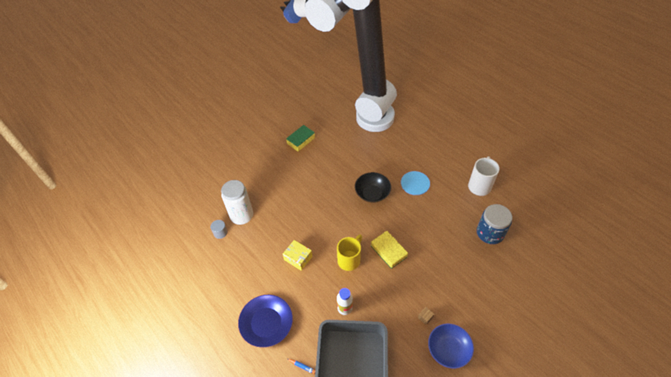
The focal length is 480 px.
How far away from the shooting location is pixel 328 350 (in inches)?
51.77

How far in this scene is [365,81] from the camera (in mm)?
1655

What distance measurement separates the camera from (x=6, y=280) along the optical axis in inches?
57.92

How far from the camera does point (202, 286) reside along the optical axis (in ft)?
4.731

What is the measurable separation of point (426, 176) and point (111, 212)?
107.7 centimetres

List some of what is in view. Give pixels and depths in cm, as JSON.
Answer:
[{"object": "bowl", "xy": [451, 345], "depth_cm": 131.2}, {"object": "jar", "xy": [494, 224], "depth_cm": 141.7}, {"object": "sponge", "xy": [389, 249], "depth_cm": 146.5}, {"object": "mug", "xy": [349, 250], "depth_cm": 149.3}]

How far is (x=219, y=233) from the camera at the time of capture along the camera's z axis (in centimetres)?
150.9

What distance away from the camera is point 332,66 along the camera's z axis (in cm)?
201.3

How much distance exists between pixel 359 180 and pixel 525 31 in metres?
1.125

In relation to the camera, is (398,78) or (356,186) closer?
(356,186)

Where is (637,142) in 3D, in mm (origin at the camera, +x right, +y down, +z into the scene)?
(1091, -166, 1723)

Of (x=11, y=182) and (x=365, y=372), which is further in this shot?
(x=11, y=182)

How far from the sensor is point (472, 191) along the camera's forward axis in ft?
5.296

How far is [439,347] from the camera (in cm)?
131.0

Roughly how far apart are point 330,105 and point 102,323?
1.093 meters

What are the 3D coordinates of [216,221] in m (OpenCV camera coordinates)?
(-0.379, 0.104, 1.525)

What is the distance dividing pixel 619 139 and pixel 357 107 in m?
0.959

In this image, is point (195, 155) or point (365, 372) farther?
point (195, 155)
